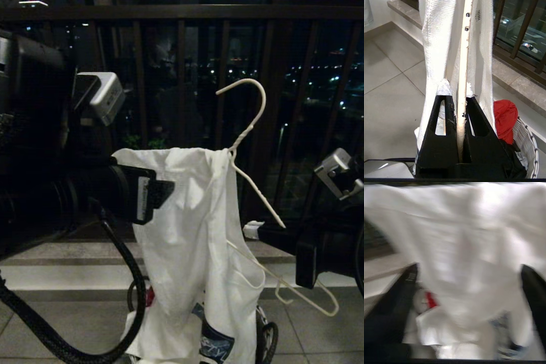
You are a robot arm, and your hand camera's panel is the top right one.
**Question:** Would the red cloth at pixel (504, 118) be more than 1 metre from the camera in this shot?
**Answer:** no

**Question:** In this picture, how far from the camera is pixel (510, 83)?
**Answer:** 0.784 metres

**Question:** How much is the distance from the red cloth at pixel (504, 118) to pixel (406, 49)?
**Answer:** 1.082 metres

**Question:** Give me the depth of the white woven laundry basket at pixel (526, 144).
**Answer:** 0.584 metres

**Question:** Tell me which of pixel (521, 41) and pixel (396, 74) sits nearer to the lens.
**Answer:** pixel (521, 41)

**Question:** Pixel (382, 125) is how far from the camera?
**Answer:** 0.998 metres

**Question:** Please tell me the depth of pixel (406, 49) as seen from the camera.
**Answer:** 1.364 metres

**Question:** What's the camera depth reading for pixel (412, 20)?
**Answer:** 1.132 metres

